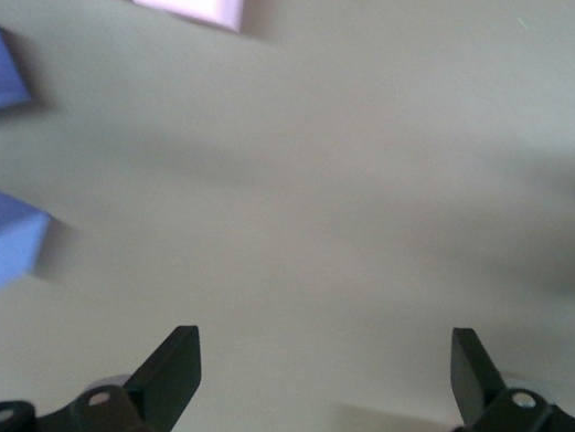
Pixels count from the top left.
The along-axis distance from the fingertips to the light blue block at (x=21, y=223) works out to 19 cm.
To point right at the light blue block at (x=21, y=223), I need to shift 27 cm left and 2 cm up.
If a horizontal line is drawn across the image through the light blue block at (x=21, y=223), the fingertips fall below it.
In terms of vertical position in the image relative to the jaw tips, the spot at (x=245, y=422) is further down.
